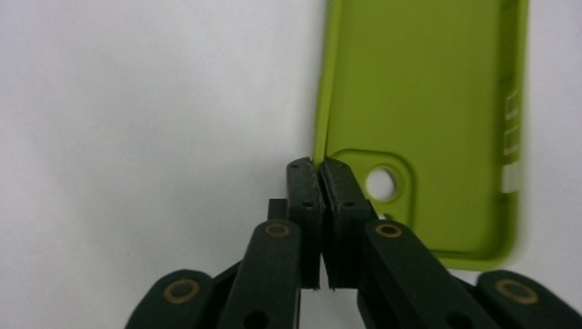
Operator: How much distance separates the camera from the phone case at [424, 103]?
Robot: 93 mm
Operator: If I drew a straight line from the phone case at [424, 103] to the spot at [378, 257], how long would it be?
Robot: 55 mm
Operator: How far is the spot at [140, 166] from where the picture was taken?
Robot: 109 mm
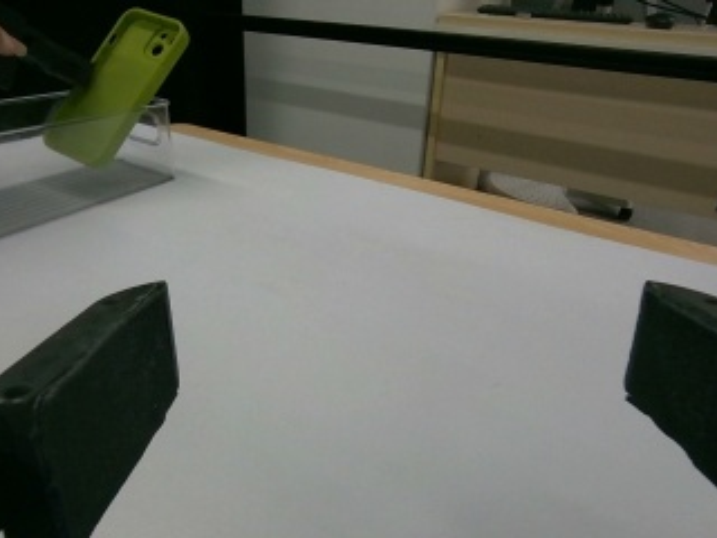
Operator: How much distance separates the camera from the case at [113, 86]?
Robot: 441 mm
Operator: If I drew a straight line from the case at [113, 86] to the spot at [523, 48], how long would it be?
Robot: 861 mm
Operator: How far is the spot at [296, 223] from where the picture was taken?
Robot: 399 mm
